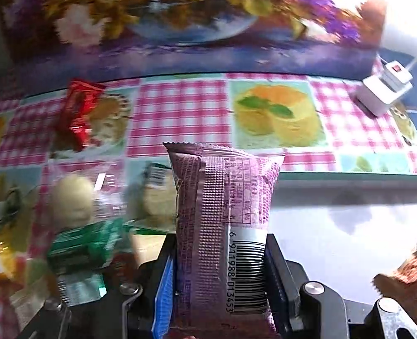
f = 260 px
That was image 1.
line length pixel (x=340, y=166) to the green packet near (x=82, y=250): 286 mm
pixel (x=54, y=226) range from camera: 236 mm
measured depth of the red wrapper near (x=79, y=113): 276 mm
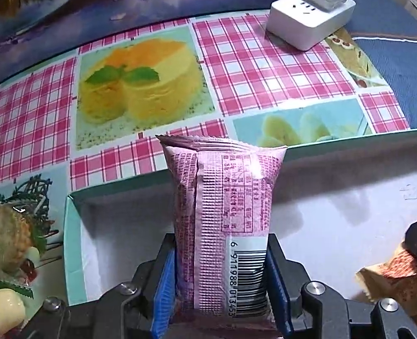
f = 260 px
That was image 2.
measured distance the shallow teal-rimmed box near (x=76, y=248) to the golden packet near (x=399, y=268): 195 mm
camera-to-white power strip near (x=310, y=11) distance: 193 mm
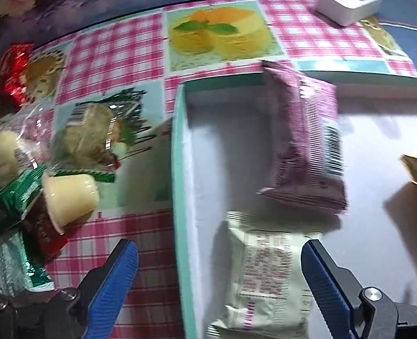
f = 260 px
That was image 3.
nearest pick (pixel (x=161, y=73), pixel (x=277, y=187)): pixel (x=277, y=187)
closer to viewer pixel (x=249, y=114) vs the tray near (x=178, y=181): the tray near (x=178, y=181)
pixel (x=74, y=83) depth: 243 mm
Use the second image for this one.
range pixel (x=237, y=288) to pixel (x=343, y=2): 278 mm
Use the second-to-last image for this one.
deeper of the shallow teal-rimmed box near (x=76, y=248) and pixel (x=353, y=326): the shallow teal-rimmed box near (x=76, y=248)
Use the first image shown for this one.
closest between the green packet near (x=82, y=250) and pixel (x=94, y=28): the green packet near (x=82, y=250)
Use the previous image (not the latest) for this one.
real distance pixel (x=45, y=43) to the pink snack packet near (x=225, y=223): 270 mm
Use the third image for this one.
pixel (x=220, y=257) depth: 164 mm
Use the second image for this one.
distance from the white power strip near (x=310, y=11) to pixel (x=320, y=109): 102 mm
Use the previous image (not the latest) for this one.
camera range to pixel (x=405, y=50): 220 mm
